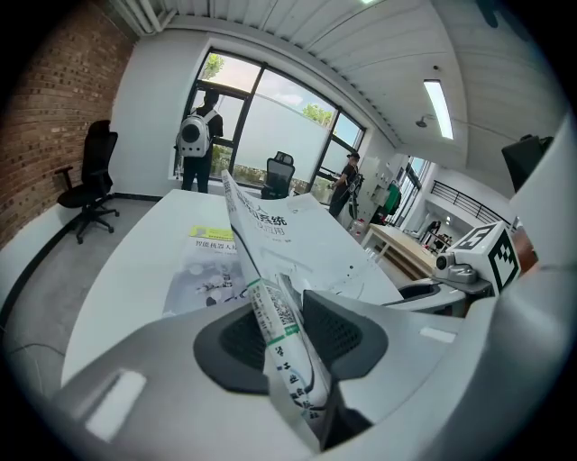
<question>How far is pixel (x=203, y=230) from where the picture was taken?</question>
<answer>~27 centimetres</answer>
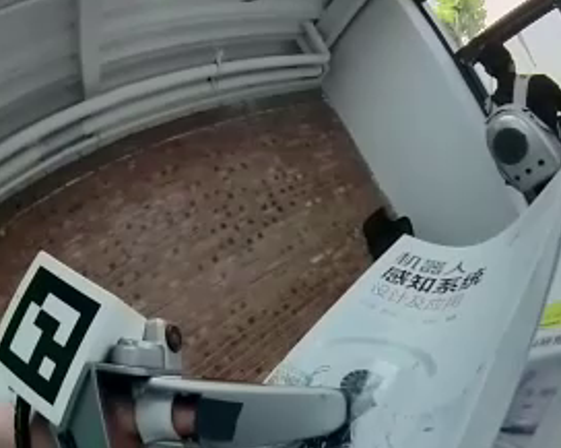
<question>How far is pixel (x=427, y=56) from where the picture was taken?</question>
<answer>~221 centimetres</answer>
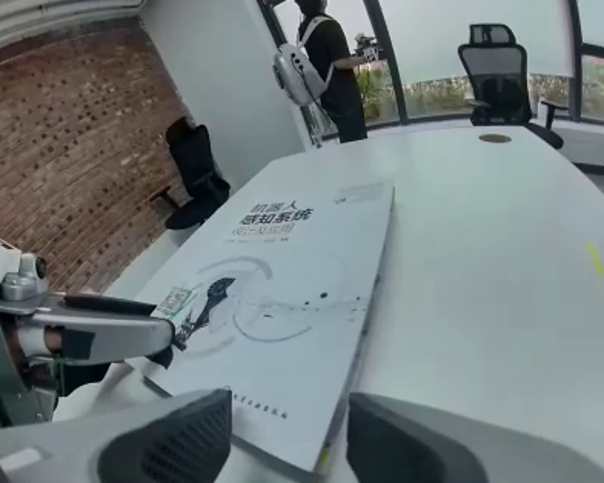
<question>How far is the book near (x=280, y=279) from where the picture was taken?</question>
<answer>~18 centimetres</answer>
